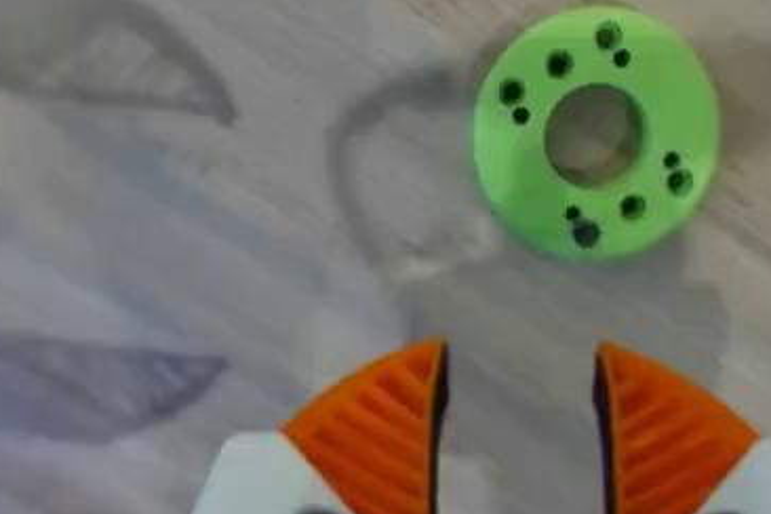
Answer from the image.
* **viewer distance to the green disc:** 268 mm
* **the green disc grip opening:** 87 mm
